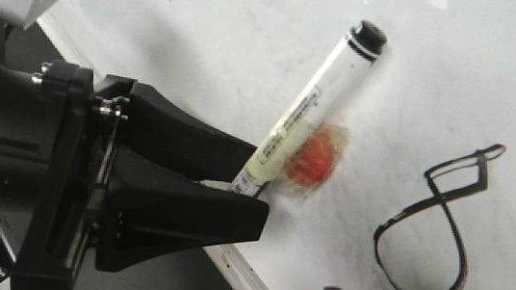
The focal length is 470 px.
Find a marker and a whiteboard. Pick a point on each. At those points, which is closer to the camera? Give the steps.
Marker: pixel (347, 65), depth ≈ 20.1 cm
Whiteboard: pixel (229, 46), depth ≈ 26.6 cm
Depths: 20.1 < 26.6
Answer: marker
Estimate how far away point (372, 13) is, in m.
0.197
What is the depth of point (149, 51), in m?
0.330
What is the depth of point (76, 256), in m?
0.178
